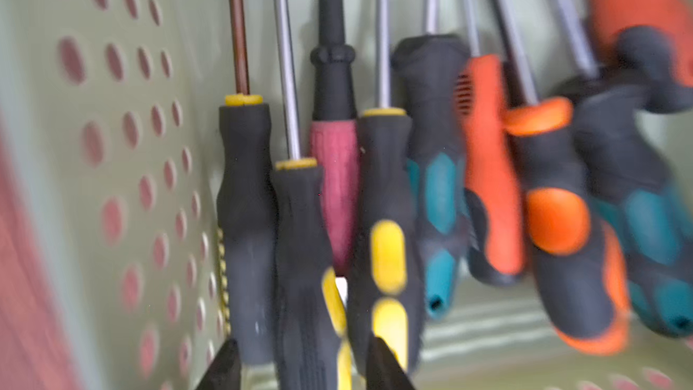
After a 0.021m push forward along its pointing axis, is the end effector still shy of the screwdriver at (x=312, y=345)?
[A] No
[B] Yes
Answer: A
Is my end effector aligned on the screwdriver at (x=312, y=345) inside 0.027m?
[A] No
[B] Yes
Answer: B
